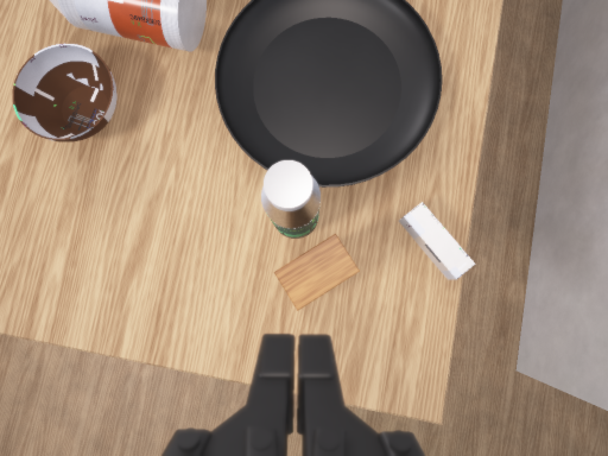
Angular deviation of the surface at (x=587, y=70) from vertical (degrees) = 0°
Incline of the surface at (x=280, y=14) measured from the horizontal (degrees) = 22°
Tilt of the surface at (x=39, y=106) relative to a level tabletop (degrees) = 57°
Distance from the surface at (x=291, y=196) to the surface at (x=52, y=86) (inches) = 11.3 in
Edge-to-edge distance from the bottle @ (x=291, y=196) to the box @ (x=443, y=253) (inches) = 2.9 in
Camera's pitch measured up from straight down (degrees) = 7°
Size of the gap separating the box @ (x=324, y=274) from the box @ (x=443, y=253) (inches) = 2.5 in
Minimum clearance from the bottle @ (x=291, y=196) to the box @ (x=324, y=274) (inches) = 0.7 in
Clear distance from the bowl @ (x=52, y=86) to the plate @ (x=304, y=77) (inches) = 3.4 in
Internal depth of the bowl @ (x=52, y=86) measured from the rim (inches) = 1.4 in
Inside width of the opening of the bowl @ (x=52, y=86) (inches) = 3.3 in
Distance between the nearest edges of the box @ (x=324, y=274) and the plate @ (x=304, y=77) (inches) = 1.9 in
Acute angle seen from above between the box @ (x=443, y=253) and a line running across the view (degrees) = 51°
